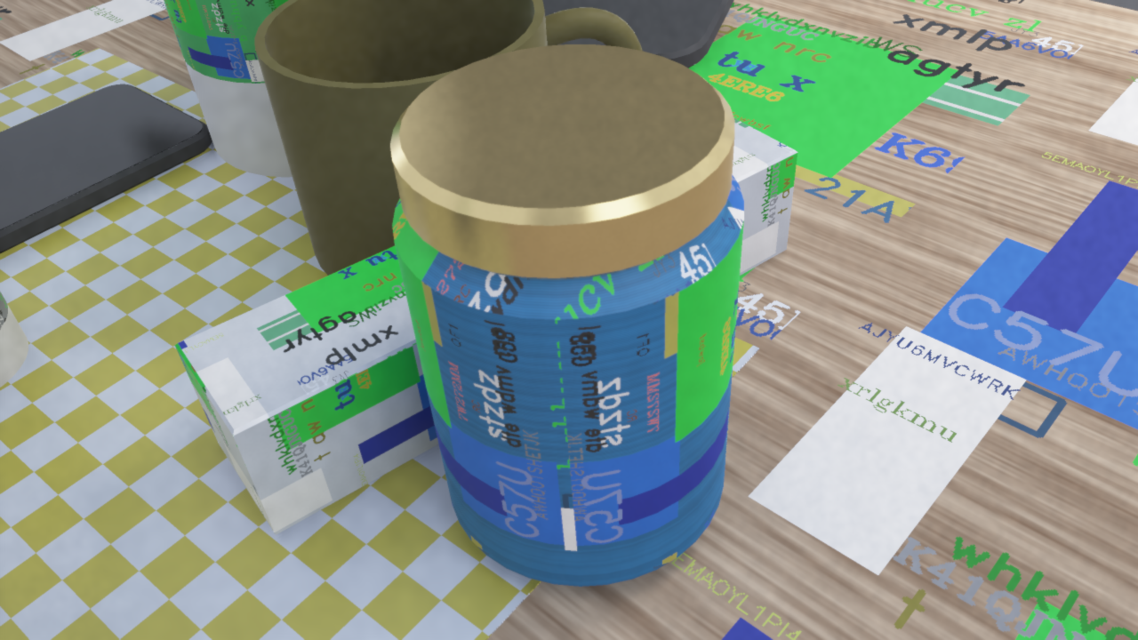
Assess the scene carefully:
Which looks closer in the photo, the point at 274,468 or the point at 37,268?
the point at 274,468

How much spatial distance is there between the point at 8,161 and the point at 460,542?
0.876 feet

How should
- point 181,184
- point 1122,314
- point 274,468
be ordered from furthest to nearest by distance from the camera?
1. point 181,184
2. point 1122,314
3. point 274,468

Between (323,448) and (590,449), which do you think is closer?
(590,449)

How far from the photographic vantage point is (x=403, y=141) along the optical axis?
0.17 m

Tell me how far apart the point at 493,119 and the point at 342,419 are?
0.306 feet

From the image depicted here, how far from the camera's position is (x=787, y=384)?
0.27 metres

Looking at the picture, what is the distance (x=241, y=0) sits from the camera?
1.067 ft

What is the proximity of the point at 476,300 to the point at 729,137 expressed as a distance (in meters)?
0.05

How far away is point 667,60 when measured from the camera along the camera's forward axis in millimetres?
194

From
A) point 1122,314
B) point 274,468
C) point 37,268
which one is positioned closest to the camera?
point 274,468

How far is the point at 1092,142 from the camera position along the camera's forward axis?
35.9cm

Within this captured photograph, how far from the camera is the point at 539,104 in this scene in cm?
18.3

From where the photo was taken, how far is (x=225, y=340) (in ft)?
0.79

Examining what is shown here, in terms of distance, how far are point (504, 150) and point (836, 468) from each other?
0.13 metres

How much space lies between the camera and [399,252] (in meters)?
0.18

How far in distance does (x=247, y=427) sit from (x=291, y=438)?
0.01m

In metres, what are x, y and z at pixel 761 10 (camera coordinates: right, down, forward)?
(0.093, -0.150, 0.464)

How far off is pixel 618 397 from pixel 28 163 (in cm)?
30.5

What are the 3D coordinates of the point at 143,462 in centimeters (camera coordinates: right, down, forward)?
(-11.8, 3.9, 26.4)

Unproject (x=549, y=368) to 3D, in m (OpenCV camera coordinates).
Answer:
(-0.003, 0.009, 0.174)

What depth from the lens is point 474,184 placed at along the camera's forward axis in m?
0.16
